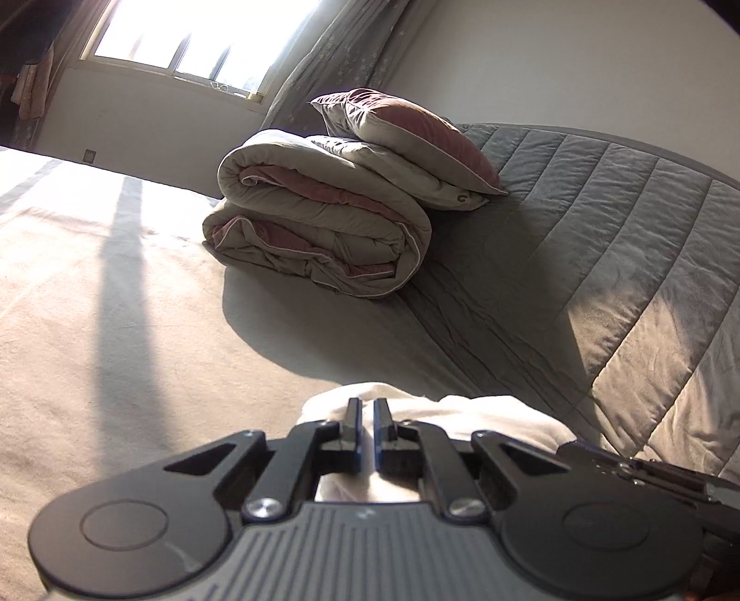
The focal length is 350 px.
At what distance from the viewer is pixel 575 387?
1.627ft

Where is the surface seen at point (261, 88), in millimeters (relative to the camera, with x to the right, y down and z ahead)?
(-661, -1510, 1753)

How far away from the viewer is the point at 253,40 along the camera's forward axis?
1.614 m

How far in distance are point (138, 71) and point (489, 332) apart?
2.389m

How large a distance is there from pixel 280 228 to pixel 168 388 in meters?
0.482

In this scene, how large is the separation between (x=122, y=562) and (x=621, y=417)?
577 millimetres

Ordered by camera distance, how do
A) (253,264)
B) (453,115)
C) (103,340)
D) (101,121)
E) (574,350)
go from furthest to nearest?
(101,121)
(453,115)
(253,264)
(574,350)
(103,340)

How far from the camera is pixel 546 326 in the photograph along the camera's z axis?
578 millimetres

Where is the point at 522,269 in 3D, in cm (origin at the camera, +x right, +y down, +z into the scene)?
(32.8, -11.8, 66.8)

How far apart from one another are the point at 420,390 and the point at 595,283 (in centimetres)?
37.7

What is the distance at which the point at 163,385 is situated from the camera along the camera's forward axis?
298 mm

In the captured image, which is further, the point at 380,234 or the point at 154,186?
the point at 154,186

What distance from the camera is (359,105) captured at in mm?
726

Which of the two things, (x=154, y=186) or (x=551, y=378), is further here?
(x=154, y=186)

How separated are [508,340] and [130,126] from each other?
2.306 metres

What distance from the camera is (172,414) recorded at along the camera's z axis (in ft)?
0.899

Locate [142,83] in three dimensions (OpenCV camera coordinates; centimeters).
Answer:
(-137.6, -149.4, 140.0)

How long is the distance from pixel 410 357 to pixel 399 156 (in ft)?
1.479

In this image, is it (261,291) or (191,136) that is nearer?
(261,291)

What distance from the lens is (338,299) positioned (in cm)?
71.2

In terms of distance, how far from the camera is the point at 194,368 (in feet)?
1.127

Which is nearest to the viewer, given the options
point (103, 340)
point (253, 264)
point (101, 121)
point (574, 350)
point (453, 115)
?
point (103, 340)

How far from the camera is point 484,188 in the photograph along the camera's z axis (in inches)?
31.05
